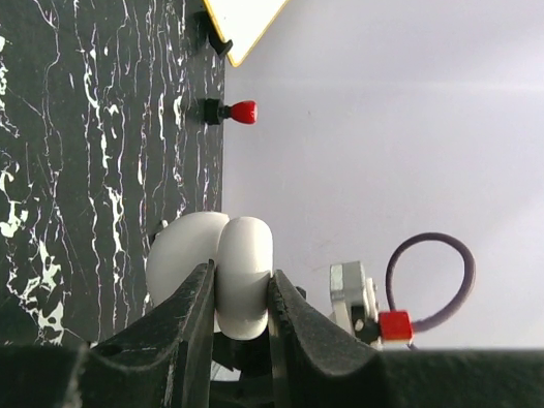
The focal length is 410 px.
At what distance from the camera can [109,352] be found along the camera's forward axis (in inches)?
2.73

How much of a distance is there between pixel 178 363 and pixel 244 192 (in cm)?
72.0

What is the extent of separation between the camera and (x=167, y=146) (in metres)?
0.48

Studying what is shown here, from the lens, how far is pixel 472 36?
27.94 inches

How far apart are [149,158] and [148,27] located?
0.13 meters

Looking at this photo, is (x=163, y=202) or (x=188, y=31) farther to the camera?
(x=188, y=31)

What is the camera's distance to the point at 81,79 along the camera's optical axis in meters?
0.30

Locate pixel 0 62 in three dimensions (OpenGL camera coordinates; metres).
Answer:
(-0.155, 0.081, -0.224)

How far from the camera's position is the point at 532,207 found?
0.72 metres

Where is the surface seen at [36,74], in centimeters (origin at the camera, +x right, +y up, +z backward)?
(-15.2, 8.4, -25.4)

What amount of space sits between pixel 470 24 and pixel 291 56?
0.989 ft

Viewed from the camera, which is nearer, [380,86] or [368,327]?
[368,327]

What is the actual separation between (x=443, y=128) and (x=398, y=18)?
0.673 feet

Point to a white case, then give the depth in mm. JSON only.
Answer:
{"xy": [234, 256], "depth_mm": 139}

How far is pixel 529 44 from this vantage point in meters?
0.70

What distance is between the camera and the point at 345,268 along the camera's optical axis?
285 mm

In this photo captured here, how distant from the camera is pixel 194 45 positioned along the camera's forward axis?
56.4cm

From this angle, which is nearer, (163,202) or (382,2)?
(163,202)
